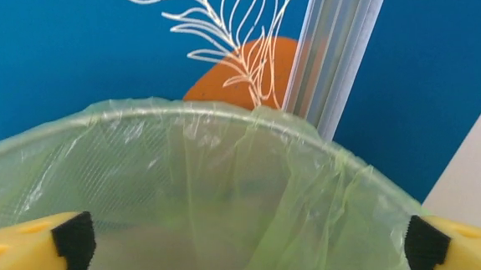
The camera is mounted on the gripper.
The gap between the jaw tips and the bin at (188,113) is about 143mm.
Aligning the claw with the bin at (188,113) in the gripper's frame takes 42mm to the left and 30mm down.
